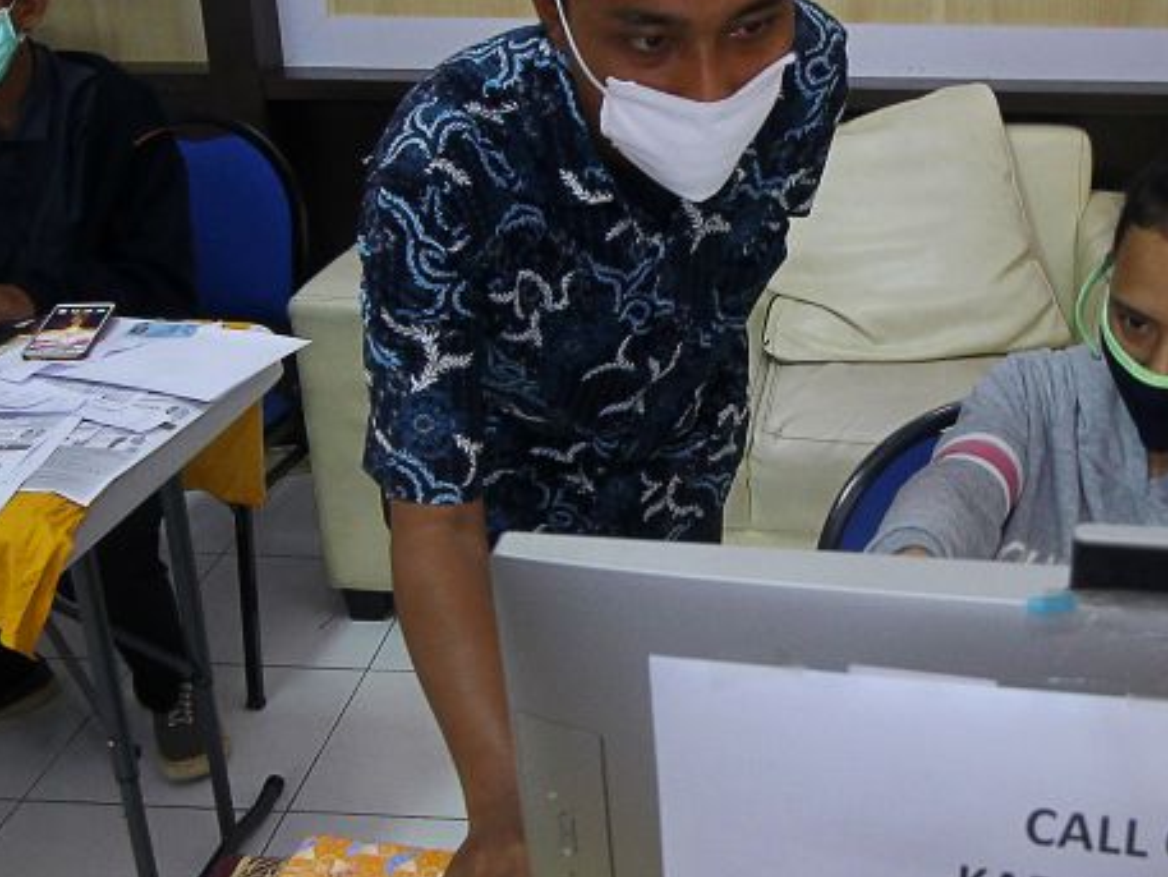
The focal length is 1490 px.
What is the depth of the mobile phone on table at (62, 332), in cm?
201.6
